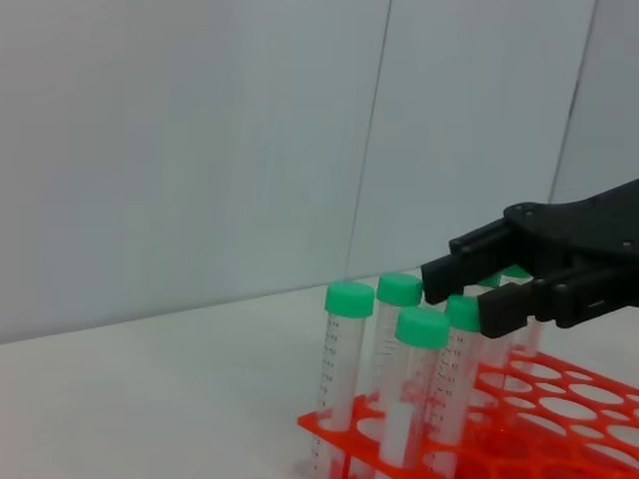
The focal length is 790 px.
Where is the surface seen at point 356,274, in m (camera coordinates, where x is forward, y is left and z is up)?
(0.775, -0.036, -0.034)

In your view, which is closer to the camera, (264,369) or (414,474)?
(414,474)

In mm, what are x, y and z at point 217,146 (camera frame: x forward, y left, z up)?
(595, 77, 70)

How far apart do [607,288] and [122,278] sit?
0.35 meters

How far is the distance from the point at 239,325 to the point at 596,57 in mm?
600

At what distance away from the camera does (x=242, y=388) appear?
1.646 feet

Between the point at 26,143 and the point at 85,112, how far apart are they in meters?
0.04

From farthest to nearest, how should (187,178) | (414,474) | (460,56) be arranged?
(460,56) → (187,178) → (414,474)

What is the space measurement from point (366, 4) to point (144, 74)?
0.23m

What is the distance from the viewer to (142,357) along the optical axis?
20.53 inches

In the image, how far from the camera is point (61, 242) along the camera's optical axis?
0.52 metres

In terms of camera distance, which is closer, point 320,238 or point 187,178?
point 187,178

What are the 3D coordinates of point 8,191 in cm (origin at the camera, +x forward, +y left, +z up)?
(48.3, 19.1, 3.0)

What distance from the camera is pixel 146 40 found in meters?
0.52

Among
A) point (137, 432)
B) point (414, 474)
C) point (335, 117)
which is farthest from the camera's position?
point (335, 117)

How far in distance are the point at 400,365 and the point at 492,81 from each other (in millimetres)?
587

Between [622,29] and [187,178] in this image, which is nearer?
[187,178]

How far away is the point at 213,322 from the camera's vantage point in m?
0.61

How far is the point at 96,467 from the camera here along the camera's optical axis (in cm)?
38.6

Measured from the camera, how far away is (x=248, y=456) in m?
0.42

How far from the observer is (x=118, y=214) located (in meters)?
0.55

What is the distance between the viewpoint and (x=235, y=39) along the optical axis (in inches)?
22.76

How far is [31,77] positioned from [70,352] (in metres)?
0.18
